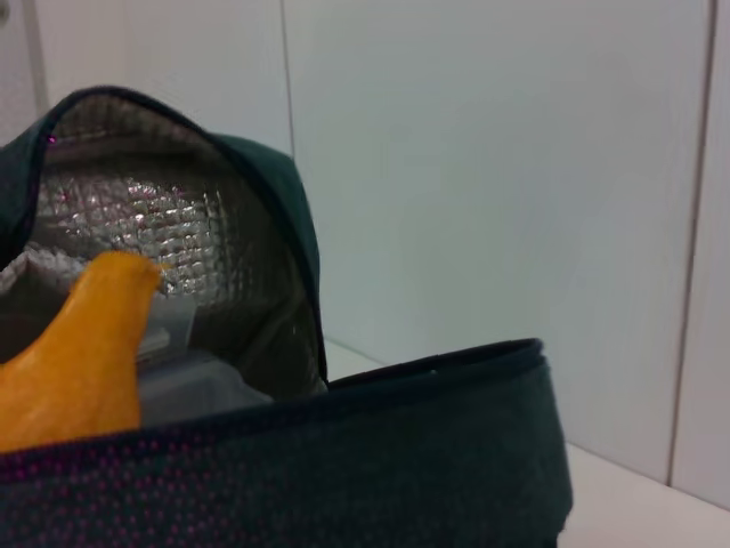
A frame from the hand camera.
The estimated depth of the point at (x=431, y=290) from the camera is 52.8cm.
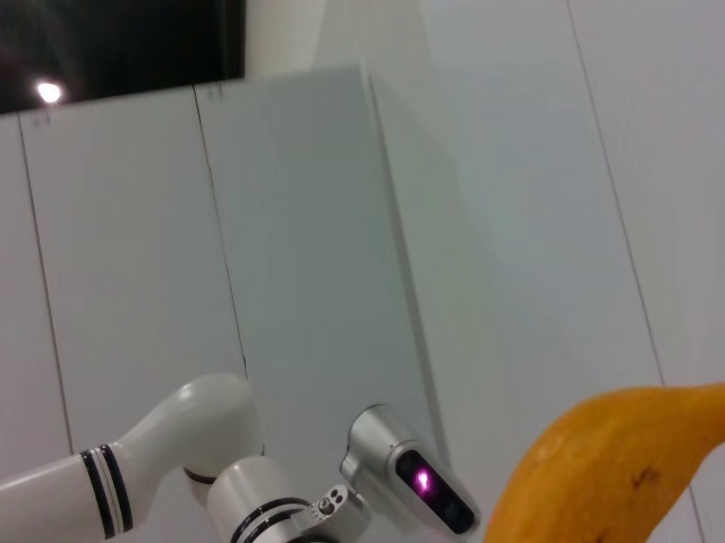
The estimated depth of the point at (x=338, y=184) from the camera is 149.6cm.
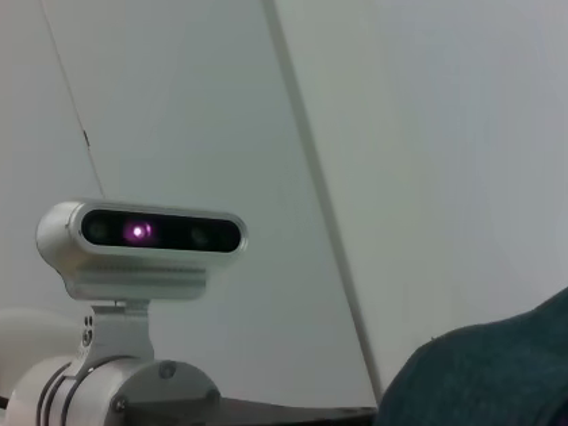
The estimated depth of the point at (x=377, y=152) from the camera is 114.7cm.
